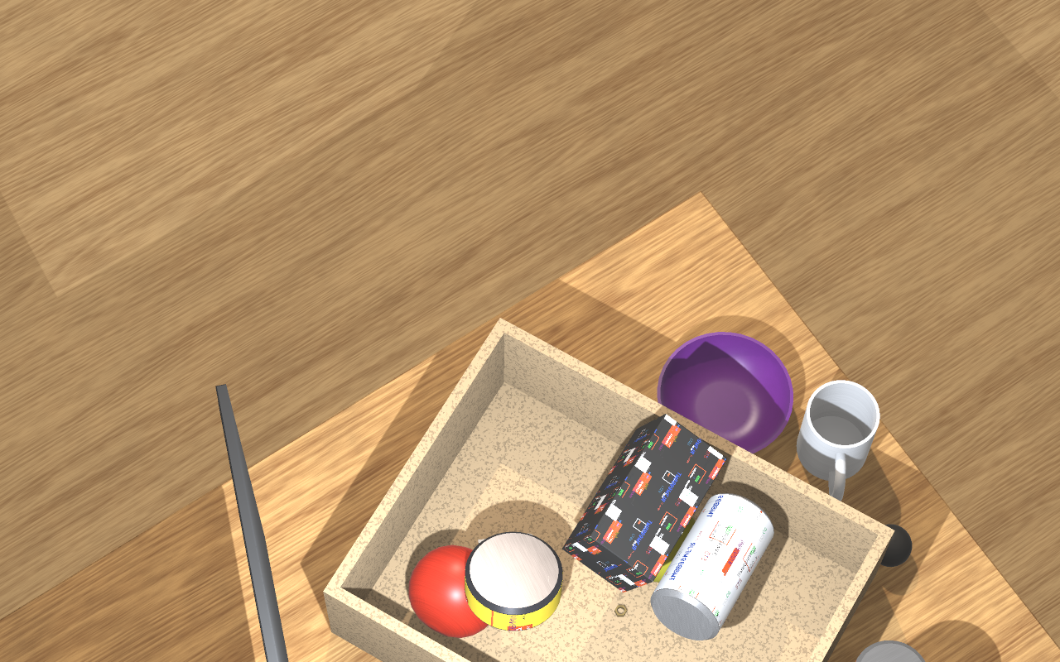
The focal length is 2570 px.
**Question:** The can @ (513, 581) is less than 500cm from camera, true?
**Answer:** yes

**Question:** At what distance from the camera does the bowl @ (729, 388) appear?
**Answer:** Maybe 242cm.

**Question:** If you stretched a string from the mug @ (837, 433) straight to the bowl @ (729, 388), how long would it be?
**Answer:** Just about 11cm.

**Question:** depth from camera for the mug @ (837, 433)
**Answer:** It's about 241cm away.

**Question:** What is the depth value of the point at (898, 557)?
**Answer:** Estimated at 233cm.

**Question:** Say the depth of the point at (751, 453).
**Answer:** The depth is 236cm.

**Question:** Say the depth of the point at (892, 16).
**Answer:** Approximately 363cm.

